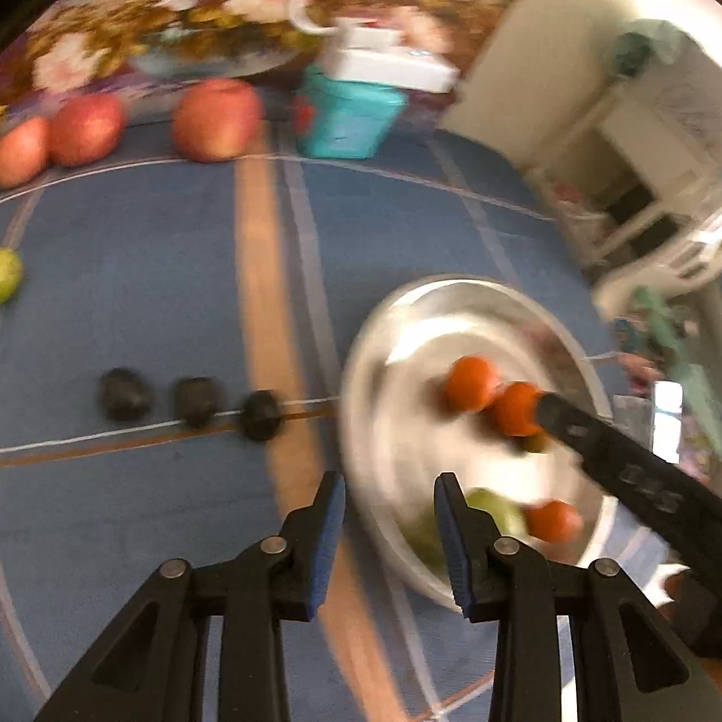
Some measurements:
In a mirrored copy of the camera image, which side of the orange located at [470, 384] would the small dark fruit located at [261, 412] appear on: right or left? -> right
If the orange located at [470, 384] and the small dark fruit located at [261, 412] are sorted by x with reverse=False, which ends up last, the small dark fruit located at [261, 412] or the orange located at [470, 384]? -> the orange
